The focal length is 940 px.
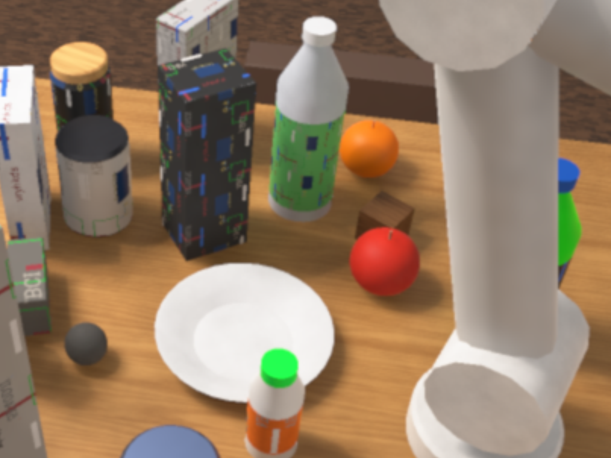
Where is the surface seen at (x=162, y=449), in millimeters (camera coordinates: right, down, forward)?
(-116, 180, 758)

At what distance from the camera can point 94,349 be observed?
83.1cm

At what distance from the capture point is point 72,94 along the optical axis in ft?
3.160

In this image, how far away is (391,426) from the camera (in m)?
0.839

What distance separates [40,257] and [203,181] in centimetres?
17.3

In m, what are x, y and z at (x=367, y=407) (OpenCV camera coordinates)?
(0.055, 0.160, 0.852)

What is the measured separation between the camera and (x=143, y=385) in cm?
84.4

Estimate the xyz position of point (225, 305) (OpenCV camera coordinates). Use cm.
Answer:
(-7.9, 7.5, 91.7)

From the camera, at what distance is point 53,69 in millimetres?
957

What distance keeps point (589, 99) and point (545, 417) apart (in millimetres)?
2242

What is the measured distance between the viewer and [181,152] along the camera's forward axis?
34.31 inches

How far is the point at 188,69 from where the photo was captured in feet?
2.810

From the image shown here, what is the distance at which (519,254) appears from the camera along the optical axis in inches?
25.92

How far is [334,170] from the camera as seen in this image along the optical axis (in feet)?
3.260
